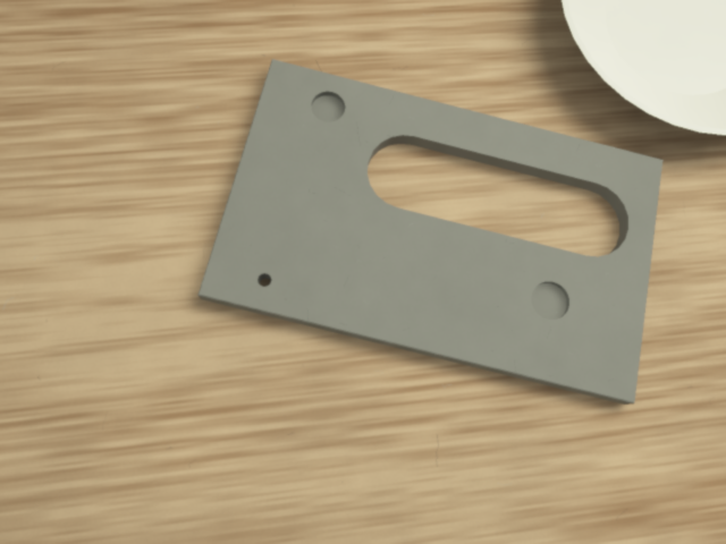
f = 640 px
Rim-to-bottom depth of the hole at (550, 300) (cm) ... 0.3 centimeters
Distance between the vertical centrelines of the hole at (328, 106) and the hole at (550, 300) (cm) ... 14.1 centimeters
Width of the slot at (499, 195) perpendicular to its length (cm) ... 3.8 centimeters
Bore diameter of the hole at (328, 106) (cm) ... 1.7 centimeters
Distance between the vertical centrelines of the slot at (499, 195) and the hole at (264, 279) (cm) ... 11.9 centimeters
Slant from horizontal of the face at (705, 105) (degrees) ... 31°
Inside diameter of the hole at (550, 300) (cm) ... 1.8 centimeters
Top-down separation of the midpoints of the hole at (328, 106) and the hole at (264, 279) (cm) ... 9.2 centimeters
